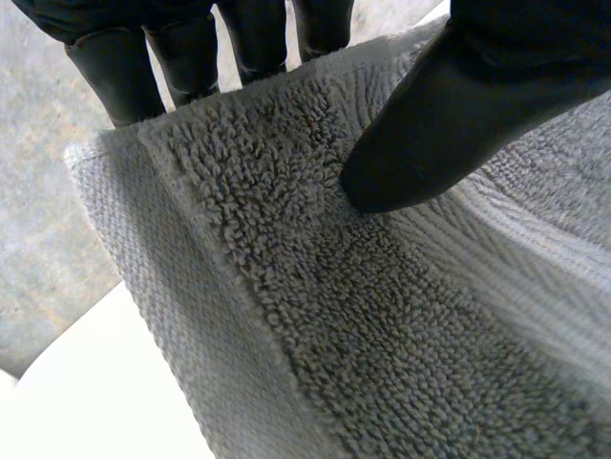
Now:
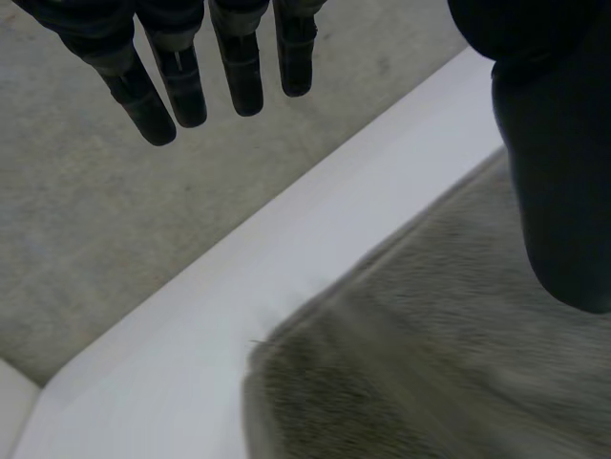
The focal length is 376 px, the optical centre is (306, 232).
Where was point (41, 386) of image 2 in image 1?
[17, 377]
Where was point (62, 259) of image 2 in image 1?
[29, 239]
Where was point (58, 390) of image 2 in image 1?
[36, 377]
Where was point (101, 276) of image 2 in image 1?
[75, 256]
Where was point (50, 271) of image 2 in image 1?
[16, 252]
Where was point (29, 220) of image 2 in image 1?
out of view
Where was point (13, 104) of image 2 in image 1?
out of view
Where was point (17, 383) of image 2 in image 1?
out of view
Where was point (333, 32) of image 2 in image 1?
out of view
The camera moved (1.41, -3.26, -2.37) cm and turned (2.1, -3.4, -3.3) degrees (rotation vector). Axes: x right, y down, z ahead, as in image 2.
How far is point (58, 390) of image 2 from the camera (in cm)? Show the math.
Same point in image 1: (36, 377)
Lens distortion: small
With the camera's turn undone = (36, 377) rotated by (-2.1, 3.4, 3.3) degrees = (57, 372)
Shift in y = 372 - 390 = -18 px
Pixels from centre = 372 - 232 = 140 px
Depth = (focal length * move down - pixels from centre * move ahead) / shift = (376 * (-3.26) - 140 * (-2.37)) / (-18) = (-1225.76 - (-331.8)) / (-18) = -893.96 / (-18) = 49.7 cm
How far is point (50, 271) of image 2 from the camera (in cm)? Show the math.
Same point in image 1: (16, 252)
Lens distortion: small
With the camera's turn undone = (16, 252) rotated by (-2.1, 3.4, 3.3) degrees = (49, 249)
Shift in y = 249 - 271 = -22 px
Pixels from centre = 249 - 232 = 17 px
Depth = (focal length * move down - pixels from centre * move ahead) / shift = (376 * (-3.26) - 17 * (-2.37)) / (-22) = (-1225.76 - (-40.29)) / (-22) = -1185.47 / (-22) = 53.9 cm
